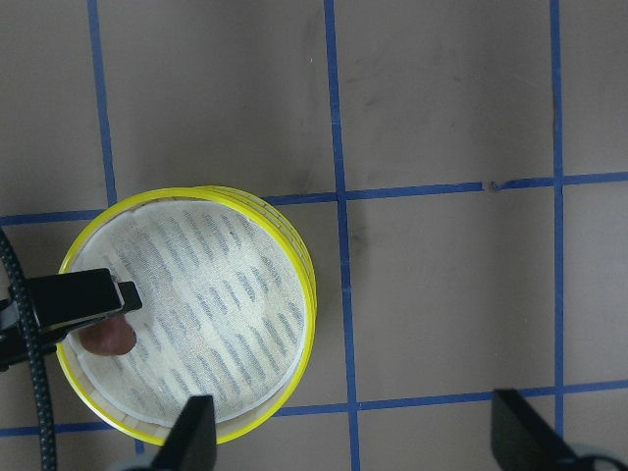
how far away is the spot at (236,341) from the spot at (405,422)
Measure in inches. It's about 9.3 inches.
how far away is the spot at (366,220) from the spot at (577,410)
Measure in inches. It's about 13.1 inches.
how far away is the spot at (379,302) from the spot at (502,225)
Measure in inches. It's about 6.3 inches.
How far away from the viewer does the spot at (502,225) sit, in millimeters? Close to 499 millimeters.
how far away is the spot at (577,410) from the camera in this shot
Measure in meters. I'd estimate 0.528 meters.
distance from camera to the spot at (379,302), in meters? It's 0.506 meters away.
